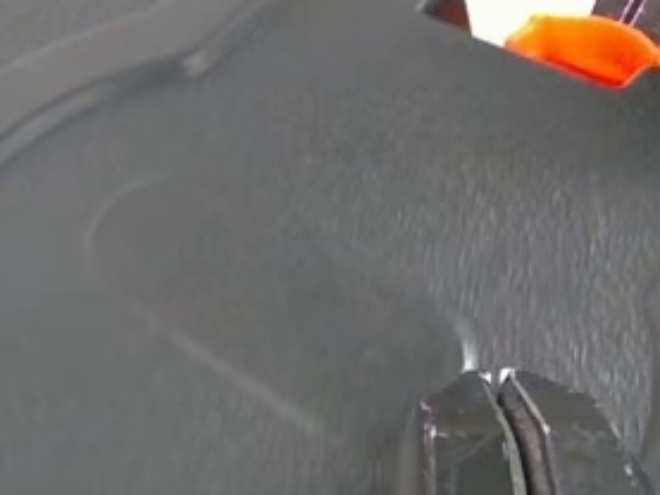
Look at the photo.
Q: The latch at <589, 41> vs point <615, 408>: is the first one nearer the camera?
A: no
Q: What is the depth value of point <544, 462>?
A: around 10.1 cm
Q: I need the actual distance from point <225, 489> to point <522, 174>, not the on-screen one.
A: around 6.5 cm
